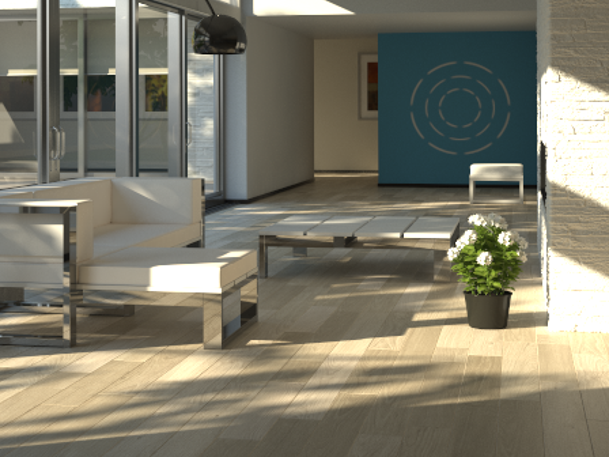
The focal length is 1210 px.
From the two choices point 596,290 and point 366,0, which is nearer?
point 596,290

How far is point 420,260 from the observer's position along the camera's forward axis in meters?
8.79

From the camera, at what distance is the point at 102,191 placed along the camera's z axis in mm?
7447

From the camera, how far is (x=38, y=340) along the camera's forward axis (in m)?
5.56

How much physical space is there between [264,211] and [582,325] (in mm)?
7352

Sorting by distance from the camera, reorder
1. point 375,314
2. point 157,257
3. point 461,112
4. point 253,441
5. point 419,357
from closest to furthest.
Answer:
point 253,441 < point 419,357 < point 157,257 < point 375,314 < point 461,112

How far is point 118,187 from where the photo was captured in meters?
7.59

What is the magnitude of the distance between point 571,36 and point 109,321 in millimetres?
2724

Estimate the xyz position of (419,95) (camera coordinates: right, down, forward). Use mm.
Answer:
(1630, -1882, 17069)

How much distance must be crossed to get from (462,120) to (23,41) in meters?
9.94

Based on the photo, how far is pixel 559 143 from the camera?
5.91 m

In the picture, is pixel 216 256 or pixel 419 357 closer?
pixel 419 357

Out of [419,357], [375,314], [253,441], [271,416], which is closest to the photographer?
[253,441]

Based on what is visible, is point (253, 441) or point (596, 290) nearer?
point (253, 441)

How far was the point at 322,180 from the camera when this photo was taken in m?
19.0

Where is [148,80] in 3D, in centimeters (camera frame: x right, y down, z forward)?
(-143, -135, 1099)

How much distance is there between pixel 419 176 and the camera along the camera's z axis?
56.3 ft

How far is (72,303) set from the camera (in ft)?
18.2

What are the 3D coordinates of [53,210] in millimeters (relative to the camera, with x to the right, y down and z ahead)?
(-1144, -84, 5486)

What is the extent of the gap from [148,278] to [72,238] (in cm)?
39

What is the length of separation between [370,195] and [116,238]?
9.13m

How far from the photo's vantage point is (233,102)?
14039 mm

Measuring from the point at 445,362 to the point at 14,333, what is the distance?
6.90ft
